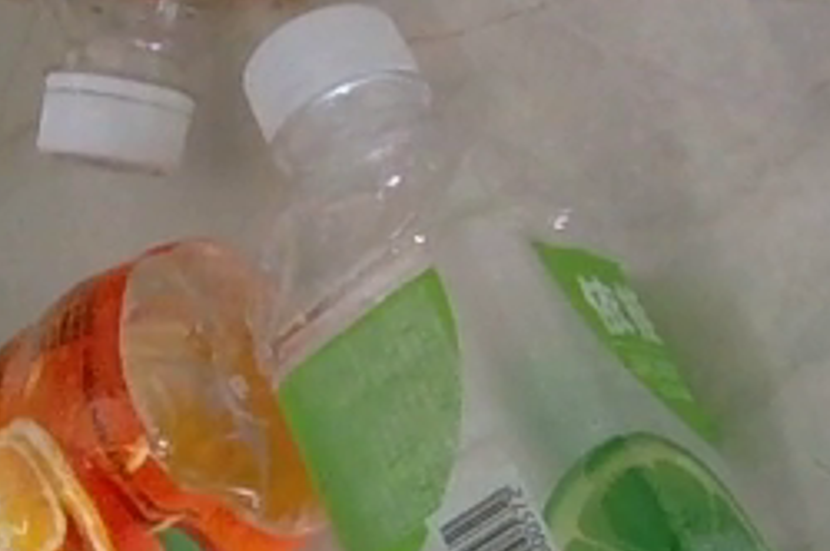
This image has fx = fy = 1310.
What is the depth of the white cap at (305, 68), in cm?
25.1
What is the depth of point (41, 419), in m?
0.23
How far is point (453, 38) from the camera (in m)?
0.28
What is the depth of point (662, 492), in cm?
18.8
